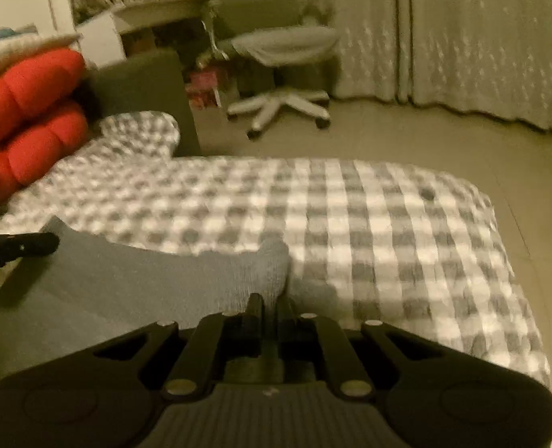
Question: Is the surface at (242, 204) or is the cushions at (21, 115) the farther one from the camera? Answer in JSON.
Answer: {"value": "cushions at (21, 115)"}

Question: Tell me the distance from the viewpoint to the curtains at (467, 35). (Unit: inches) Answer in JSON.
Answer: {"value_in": 44.0}

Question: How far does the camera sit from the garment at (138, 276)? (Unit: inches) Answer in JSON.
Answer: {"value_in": 7.6}

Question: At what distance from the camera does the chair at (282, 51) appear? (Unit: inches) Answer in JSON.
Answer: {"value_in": 42.3}

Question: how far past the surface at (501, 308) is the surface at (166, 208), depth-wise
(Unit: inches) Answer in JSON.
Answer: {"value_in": 5.1}

